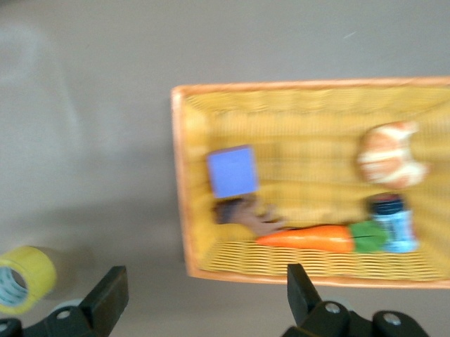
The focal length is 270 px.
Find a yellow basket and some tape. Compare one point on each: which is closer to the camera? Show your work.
Yellow basket: pixel (304, 128), depth ≈ 41.6 cm
Tape: pixel (25, 262), depth ≈ 47.8 cm
Depths: 41.6 < 47.8
Closer: yellow basket
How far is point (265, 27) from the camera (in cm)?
40.6
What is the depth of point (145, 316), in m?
0.505
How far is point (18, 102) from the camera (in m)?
0.472
